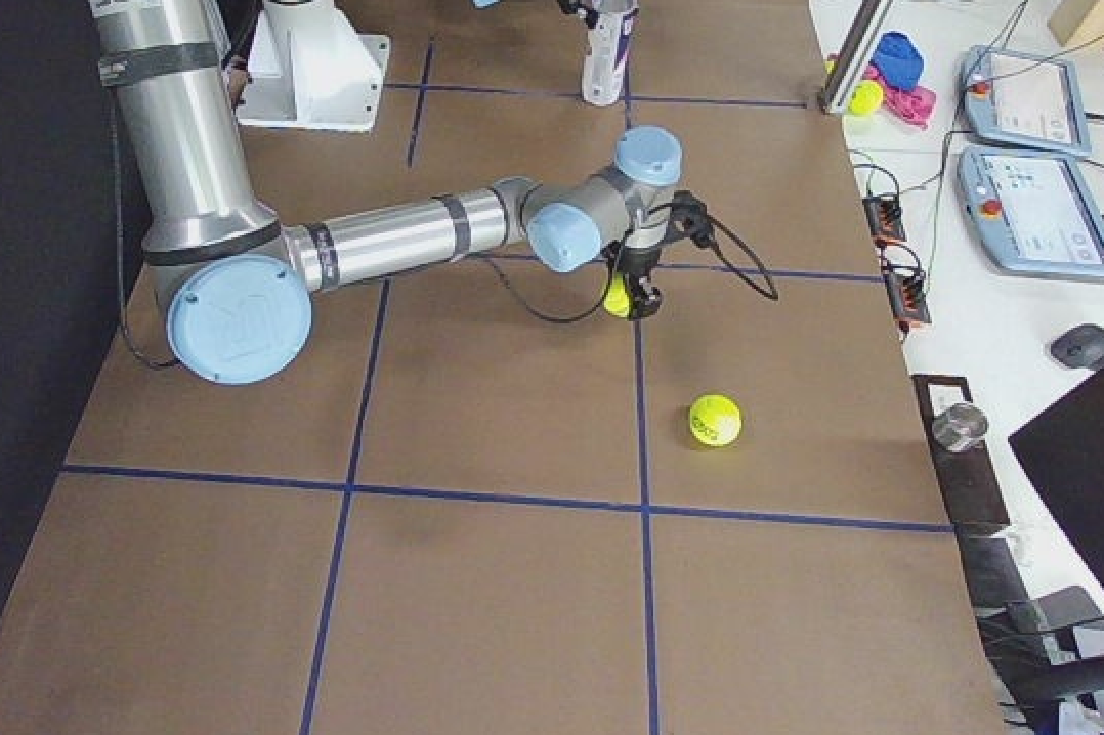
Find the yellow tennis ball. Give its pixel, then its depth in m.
(715, 418), 1.018 m
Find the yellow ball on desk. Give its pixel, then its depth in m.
(867, 99), 1.550 m
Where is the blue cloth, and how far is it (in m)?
(896, 56), 1.681 m
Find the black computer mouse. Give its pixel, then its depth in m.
(1084, 344), 1.244 m
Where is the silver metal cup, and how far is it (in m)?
(959, 426), 1.088 m
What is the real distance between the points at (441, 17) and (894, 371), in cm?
110.9
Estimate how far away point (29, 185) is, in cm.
104.4
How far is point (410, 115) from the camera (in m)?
1.442
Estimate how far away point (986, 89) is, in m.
1.583
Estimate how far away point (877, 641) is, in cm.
91.5
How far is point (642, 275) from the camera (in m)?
1.007
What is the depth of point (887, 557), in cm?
97.2
